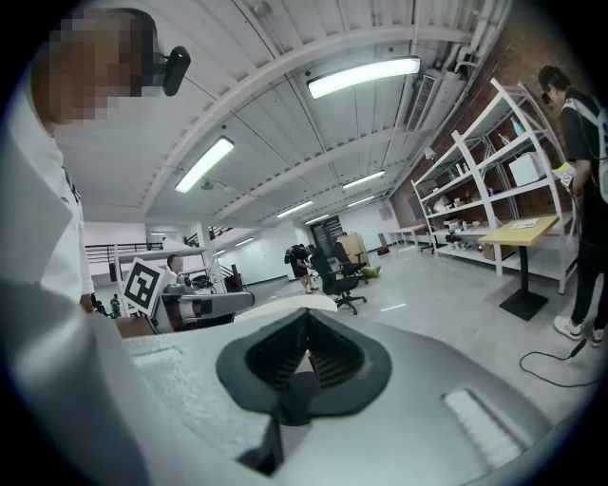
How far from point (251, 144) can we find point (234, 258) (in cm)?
423.7

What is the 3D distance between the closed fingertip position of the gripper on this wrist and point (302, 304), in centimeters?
107.0

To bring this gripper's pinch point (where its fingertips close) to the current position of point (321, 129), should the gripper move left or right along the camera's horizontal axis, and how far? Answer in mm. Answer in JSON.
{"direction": "right", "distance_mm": 203}

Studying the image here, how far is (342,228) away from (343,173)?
6.285 feet

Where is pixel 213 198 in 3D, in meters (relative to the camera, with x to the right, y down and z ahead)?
(-2.134, -0.933, 2.796)

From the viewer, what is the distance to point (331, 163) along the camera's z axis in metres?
2.989

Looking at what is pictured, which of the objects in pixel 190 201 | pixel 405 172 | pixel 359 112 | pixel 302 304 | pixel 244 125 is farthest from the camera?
pixel 405 172

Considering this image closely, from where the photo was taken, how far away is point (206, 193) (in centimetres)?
249.7

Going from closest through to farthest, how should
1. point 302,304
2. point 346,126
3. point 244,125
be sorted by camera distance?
point 302,304 → point 244,125 → point 346,126

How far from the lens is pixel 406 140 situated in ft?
8.538

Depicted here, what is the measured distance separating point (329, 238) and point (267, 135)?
3.794m

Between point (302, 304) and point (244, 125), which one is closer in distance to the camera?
point (302, 304)

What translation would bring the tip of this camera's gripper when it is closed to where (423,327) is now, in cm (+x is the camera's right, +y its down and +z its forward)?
(115.9, 82.1, 98.7)

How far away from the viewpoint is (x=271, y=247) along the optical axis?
4801mm

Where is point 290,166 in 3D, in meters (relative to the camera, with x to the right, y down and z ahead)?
(-0.378, -1.493, 2.693)

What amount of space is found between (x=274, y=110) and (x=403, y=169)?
437.7cm

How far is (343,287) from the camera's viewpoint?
80.96 inches

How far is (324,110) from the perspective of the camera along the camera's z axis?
1561 mm

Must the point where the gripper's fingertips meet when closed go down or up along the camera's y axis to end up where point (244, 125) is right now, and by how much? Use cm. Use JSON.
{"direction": "up", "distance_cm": 150.7}

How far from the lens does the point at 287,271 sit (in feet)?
15.794

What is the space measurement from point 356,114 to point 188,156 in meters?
2.521

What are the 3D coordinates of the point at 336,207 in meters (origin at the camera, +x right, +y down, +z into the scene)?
(0.931, -1.116, 4.699)

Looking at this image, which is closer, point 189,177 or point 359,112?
point 189,177

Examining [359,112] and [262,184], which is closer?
[359,112]

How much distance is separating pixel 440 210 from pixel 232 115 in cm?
387.0

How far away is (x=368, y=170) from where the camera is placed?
3.813m

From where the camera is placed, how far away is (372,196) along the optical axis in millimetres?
4558
